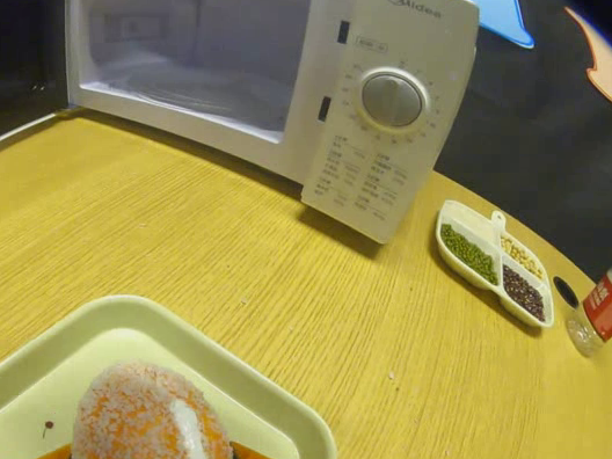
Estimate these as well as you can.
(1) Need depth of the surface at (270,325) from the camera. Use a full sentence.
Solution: The depth at the surface at (270,325) is 210 millimetres.
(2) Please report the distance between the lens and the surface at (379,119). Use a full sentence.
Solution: Along the camera's viewing axis, the surface at (379,119) is 239 millimetres out.
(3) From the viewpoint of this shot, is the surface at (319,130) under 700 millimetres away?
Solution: yes
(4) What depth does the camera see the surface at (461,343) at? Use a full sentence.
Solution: The surface at (461,343) sits 263 millimetres from the camera.
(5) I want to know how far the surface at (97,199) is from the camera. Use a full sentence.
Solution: The depth of the surface at (97,199) is 251 millimetres.
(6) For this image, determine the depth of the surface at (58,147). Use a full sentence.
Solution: In camera coordinates, the surface at (58,147) has a depth of 306 millimetres.
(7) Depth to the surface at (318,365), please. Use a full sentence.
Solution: The distance from the camera to the surface at (318,365) comes out to 198 millimetres.
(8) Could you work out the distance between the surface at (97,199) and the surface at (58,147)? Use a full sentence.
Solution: The direct distance between the surface at (97,199) and the surface at (58,147) works out to 123 millimetres.
